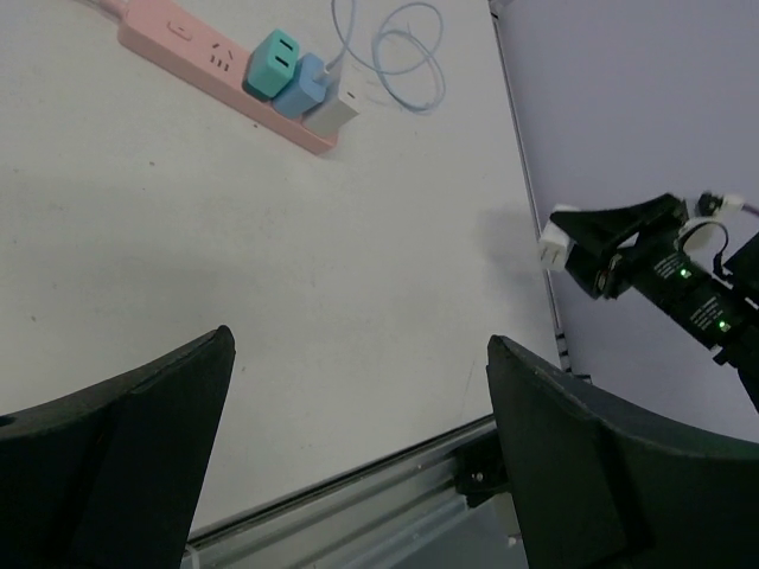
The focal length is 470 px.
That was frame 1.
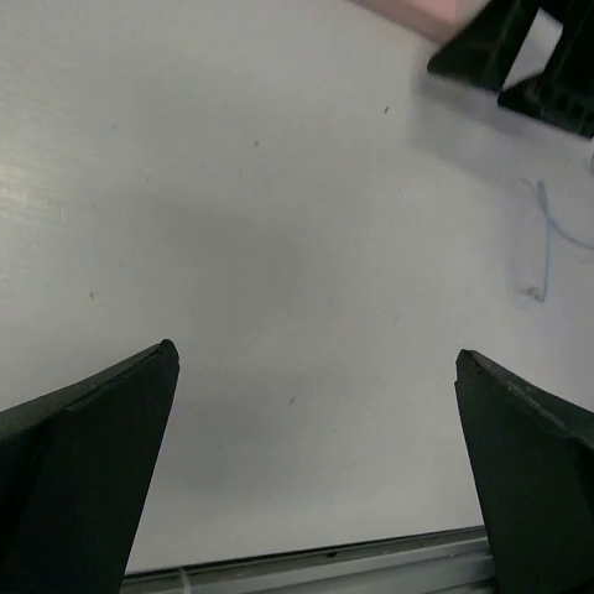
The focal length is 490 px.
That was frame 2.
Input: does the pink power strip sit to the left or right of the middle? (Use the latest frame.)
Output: Right.
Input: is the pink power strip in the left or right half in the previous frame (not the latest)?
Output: Left.
